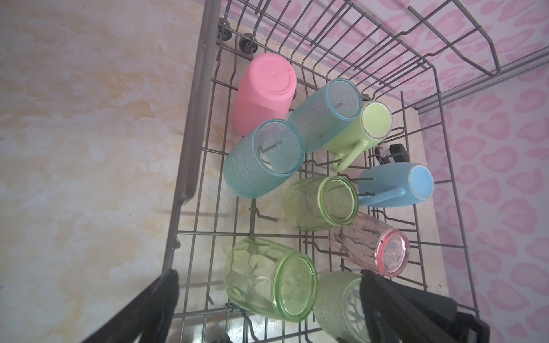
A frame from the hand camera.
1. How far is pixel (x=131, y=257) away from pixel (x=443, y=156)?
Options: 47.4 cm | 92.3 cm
92.3 cm
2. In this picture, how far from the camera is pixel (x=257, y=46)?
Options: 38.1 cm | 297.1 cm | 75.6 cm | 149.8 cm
38.1 cm
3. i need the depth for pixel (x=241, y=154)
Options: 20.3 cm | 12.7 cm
20.3 cm
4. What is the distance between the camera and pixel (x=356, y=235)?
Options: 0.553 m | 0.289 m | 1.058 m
0.289 m
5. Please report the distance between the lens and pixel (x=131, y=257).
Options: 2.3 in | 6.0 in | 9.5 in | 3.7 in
9.5 in
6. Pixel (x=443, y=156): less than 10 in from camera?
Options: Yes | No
No
